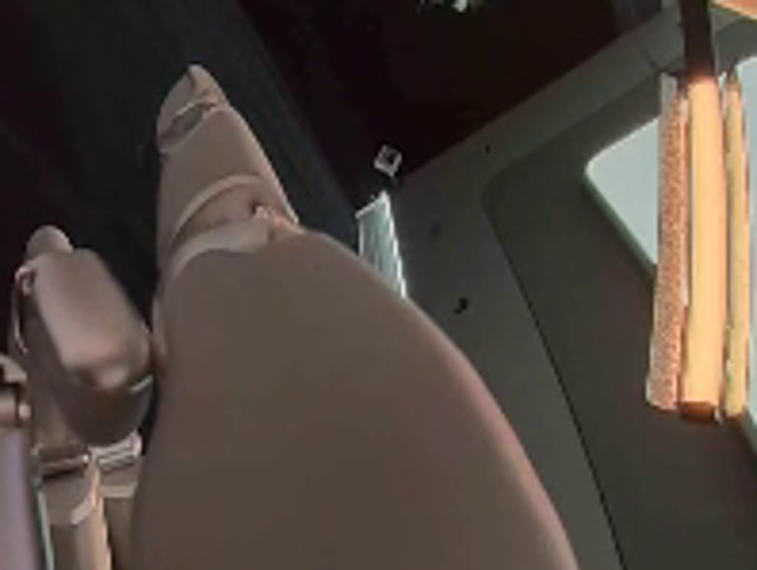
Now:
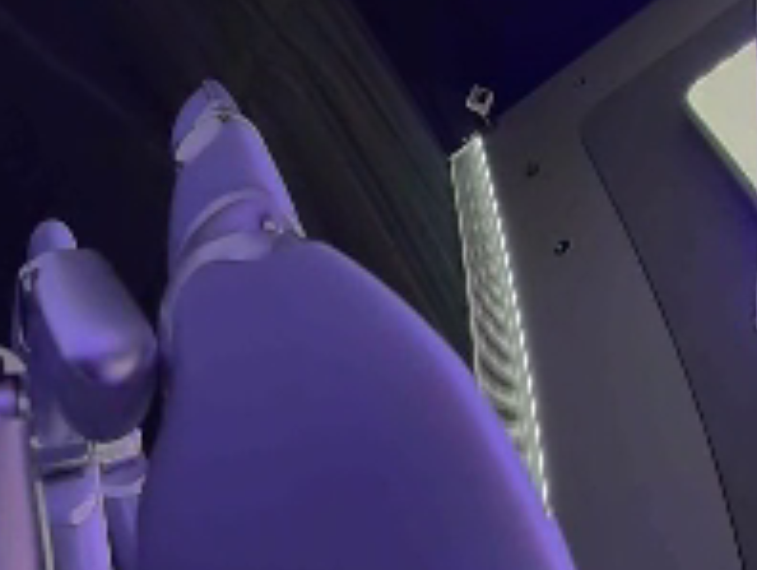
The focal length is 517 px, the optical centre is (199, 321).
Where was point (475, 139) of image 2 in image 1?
[382, 198]
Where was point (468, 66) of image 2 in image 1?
[377, 127]
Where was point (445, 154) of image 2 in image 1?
[352, 210]
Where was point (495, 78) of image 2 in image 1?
[403, 140]
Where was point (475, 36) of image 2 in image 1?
[387, 98]
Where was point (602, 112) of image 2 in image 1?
[506, 180]
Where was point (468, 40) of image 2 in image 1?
[379, 102]
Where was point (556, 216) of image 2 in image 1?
[456, 277]
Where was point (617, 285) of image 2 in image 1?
[514, 345]
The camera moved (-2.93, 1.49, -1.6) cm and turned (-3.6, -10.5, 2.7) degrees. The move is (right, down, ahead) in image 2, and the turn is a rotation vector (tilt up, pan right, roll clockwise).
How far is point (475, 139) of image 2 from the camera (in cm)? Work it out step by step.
In image 1: (382, 198)
Lens distortion: too large to triangulate
Depth ~ 276.6 cm
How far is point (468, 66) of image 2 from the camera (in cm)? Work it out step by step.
In image 1: (377, 127)
Lens distortion: too large to triangulate
Depth ~ 259.6 cm
